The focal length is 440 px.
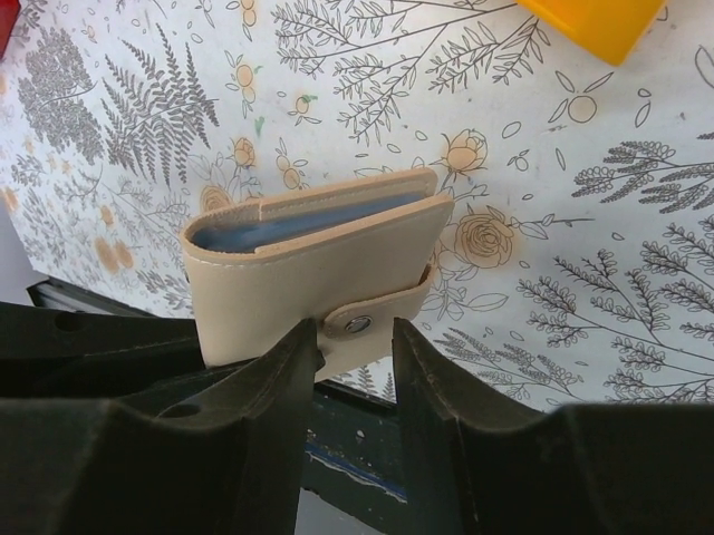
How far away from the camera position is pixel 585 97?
0.496 ft

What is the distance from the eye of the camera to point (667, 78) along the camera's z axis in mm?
136

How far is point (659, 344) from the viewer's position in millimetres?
169

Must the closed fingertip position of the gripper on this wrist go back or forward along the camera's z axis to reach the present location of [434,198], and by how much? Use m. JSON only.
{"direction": "back", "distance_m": 0.021}

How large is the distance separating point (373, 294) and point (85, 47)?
318mm

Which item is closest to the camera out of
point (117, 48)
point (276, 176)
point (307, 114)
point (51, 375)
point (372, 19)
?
point (51, 375)

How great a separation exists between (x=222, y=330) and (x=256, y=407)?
0.189ft

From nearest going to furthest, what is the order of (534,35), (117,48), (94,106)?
(534,35), (117,48), (94,106)

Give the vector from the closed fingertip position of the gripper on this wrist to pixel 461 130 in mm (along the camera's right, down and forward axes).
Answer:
(45, -78, 32)

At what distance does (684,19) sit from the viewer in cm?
12.9

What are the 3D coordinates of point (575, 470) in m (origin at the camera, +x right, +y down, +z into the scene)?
(0.015, 0.014, 0.030)

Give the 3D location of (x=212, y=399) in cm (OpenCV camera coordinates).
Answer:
(-2.6, 2.3, 7.9)

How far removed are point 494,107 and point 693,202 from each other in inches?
2.99

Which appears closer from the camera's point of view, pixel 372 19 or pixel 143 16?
pixel 372 19

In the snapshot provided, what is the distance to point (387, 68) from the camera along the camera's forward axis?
18.9 cm

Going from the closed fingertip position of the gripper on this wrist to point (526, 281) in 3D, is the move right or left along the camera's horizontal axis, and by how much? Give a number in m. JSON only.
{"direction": "right", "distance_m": 0.075}

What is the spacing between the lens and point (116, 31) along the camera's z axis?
289mm

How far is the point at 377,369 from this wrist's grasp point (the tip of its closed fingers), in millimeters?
128

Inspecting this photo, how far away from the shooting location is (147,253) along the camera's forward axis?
0.389 metres

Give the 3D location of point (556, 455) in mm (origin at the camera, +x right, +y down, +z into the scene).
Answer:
(15, 14, 32)

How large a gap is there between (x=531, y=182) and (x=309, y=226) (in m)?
0.100

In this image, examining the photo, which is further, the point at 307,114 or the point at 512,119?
the point at 307,114

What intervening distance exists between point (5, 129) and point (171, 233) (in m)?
0.293

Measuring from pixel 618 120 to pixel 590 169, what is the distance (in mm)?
18

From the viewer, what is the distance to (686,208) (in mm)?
147

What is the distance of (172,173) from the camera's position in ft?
1.041
